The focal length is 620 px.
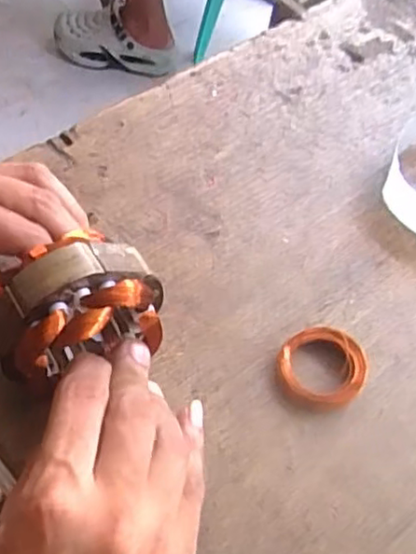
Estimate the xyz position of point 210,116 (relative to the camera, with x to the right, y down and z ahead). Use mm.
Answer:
(0, -103, 429)

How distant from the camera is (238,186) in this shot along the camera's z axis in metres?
0.40

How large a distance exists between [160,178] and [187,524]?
22.2 cm

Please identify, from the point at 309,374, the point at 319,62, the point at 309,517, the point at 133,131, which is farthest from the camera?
the point at 319,62

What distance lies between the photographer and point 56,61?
4.980 ft

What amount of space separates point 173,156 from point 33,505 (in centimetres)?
25.9

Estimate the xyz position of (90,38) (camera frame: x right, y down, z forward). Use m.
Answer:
(-0.273, -0.532, 1.491)

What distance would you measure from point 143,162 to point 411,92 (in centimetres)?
20.4

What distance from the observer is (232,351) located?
32.7 centimetres

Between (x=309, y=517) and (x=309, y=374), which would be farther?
(x=309, y=374)

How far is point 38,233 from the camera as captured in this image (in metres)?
0.27

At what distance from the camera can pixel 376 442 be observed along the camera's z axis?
1.005 feet

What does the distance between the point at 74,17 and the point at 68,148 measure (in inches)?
47.99

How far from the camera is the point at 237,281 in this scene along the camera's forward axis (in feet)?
1.16

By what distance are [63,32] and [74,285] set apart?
139.9 centimetres

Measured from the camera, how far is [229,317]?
0.34m

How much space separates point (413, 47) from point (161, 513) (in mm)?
416

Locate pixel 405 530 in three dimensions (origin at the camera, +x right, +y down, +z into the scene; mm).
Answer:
(91, 118, 281)

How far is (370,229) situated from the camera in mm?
391

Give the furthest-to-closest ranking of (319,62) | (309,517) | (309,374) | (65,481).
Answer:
(319,62)
(309,374)
(309,517)
(65,481)

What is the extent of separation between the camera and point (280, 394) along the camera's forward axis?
31.5 centimetres

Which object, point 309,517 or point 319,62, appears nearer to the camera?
point 309,517

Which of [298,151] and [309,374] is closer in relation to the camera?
[309,374]
